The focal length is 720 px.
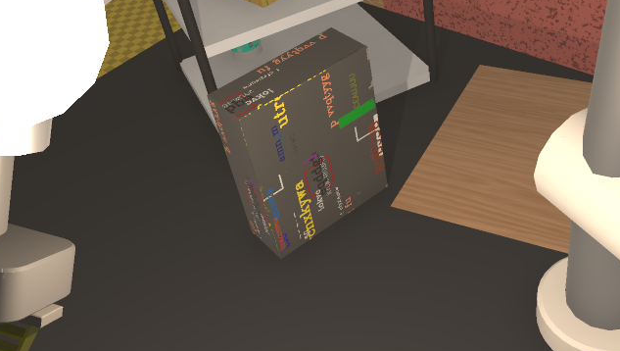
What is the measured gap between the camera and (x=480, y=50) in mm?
1059

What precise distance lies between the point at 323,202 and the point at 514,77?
361 mm

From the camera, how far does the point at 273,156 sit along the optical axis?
0.740 m

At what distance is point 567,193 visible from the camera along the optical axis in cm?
56.4

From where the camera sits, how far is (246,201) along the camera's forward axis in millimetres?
814

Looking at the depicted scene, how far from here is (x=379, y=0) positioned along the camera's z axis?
6.852ft

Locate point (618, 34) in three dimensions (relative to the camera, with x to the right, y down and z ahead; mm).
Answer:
(205, -93, 470)

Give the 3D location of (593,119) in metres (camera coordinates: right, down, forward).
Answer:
(0.209, -0.041, 0.525)

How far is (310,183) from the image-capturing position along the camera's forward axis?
0.793 m

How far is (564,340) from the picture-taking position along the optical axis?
64.6 centimetres

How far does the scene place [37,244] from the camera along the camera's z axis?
1.233 feet

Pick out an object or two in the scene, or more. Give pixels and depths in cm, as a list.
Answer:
- box (303, 138): 75.3 cm
